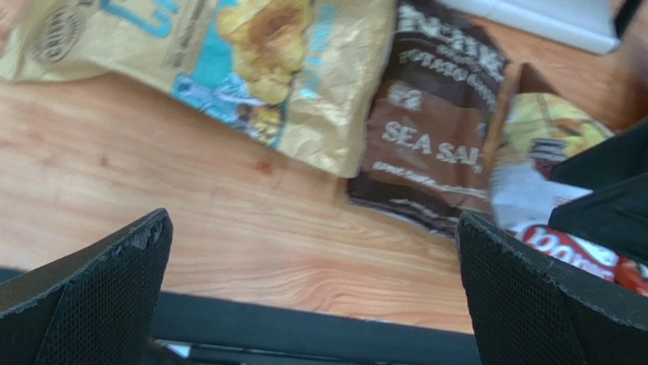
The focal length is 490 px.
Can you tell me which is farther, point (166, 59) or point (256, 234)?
point (256, 234)

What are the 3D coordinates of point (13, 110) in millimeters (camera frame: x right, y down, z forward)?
(-228, -53, 350)

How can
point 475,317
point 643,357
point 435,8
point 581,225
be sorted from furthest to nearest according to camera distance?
point 435,8, point 581,225, point 475,317, point 643,357

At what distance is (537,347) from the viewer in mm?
98

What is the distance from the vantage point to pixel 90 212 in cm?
36.3

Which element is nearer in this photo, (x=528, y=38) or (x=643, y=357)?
(x=643, y=357)

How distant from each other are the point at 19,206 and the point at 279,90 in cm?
20.8

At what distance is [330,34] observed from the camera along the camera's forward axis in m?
0.407

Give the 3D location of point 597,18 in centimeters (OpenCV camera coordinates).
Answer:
(37.7, -22.6, 66.5)

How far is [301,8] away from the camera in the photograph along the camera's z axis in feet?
1.364

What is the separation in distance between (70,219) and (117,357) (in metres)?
0.284

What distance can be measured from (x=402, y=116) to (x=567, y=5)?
35.0 centimetres

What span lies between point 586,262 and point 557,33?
31.8 cm

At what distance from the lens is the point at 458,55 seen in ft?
1.648

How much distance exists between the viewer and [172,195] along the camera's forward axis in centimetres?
39.3

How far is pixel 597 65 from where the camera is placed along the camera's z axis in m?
0.691

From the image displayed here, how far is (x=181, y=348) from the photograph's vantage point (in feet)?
1.239

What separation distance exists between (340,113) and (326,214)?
102mm

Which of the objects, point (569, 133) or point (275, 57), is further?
point (569, 133)

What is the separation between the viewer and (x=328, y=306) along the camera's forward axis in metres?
0.440

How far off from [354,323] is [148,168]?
0.744ft

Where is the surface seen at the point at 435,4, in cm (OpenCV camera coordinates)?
(12.4, -19.8, 53.7)

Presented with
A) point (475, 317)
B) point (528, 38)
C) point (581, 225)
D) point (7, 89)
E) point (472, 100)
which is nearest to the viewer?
point (475, 317)
